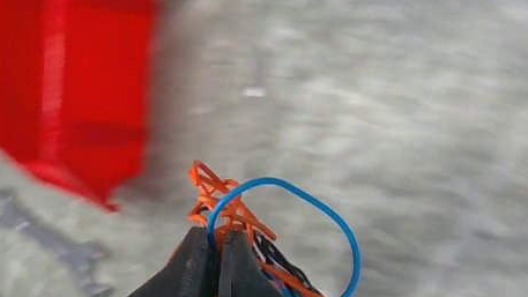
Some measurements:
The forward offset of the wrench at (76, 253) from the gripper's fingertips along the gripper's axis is 14.9 cm.
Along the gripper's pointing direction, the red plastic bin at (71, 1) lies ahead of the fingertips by 19.1 cm.
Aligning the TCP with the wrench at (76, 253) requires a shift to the left.
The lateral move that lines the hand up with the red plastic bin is 9.5 cm to the left.
